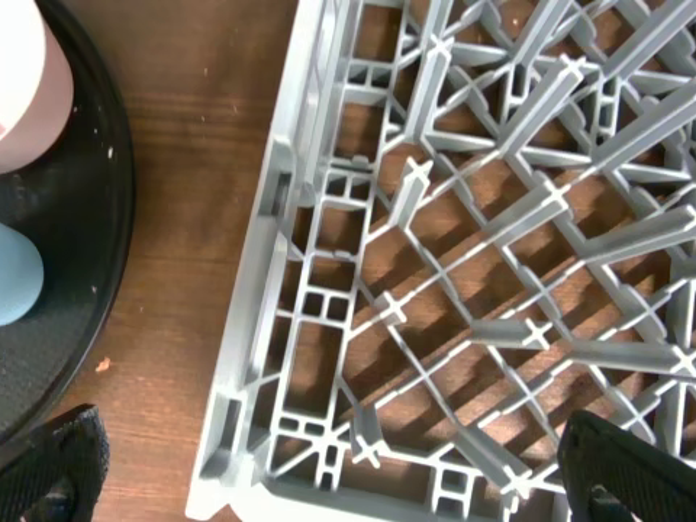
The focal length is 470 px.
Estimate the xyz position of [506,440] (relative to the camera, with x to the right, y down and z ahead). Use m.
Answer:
(0.086, 0.097, 0.258)

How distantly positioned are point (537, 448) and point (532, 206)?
14.2cm

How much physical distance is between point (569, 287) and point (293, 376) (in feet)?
0.531

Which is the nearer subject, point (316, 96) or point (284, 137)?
point (284, 137)

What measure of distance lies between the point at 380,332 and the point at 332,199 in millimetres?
79

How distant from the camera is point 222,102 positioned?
0.948 feet

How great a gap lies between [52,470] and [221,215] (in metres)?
0.214

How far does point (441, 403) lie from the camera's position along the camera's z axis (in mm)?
243

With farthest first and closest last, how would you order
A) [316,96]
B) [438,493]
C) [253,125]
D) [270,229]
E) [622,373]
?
[253,125], [622,373], [438,493], [316,96], [270,229]

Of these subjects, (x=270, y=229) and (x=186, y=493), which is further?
(x=186, y=493)

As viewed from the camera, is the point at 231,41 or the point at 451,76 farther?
the point at 231,41

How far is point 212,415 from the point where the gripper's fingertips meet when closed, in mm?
87

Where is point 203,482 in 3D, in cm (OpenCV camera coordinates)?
(-5.0, 7.6, 16.0)

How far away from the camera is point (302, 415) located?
9.55 inches

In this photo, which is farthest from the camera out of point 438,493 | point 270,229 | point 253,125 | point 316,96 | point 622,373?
point 253,125

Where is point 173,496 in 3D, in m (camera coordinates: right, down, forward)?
(-0.097, 0.131, 0.255)

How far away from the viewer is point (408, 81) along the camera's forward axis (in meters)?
0.278

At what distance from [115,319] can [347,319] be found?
137mm

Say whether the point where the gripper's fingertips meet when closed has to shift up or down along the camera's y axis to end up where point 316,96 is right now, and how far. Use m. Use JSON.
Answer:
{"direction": "up", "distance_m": 0.108}

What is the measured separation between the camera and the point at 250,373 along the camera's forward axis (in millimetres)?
184

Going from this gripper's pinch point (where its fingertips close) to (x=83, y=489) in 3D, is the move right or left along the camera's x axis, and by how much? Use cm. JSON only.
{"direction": "left", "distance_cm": 4.5}

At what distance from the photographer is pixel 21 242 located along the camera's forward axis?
0.255 meters

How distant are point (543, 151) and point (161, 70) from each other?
0.236m

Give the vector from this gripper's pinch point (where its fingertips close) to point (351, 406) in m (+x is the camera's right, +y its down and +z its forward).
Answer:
(0.006, 0.040, 0.147)

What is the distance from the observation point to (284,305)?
25.5cm

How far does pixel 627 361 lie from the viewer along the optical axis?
0.650 ft

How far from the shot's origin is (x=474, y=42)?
0.282 m
